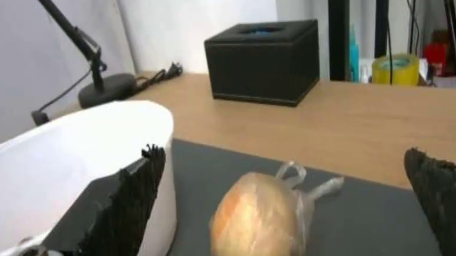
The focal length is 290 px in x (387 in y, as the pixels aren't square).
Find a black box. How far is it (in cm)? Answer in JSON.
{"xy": [265, 63], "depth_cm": 52.9}
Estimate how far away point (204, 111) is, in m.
0.589
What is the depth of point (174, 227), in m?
0.318
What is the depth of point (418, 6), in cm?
164.0
